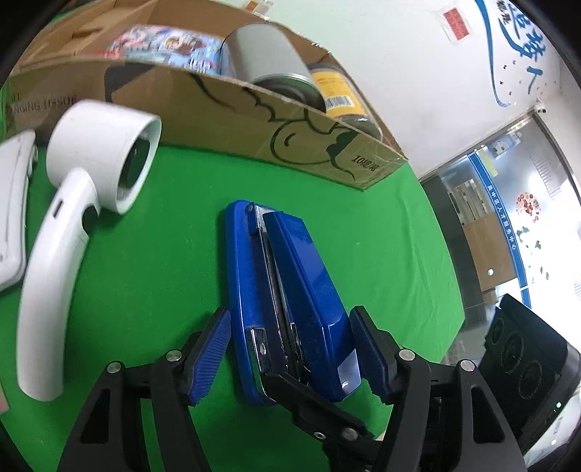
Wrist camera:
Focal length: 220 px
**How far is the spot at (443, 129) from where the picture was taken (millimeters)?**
1592 mm.

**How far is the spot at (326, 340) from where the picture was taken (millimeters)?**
106 mm.

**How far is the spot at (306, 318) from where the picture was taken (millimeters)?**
115 mm.

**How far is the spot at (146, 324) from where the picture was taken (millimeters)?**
99 mm.

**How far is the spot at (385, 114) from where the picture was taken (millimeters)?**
1399 mm.

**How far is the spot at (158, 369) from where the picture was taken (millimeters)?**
64 mm.

